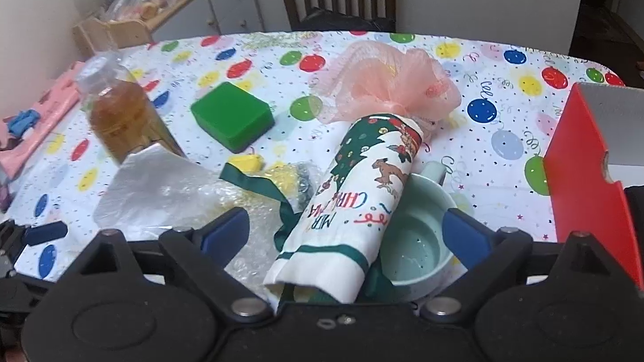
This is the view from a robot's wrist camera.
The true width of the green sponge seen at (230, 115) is 7.4 centimetres.
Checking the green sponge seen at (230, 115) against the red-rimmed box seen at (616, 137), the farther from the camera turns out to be the green sponge.
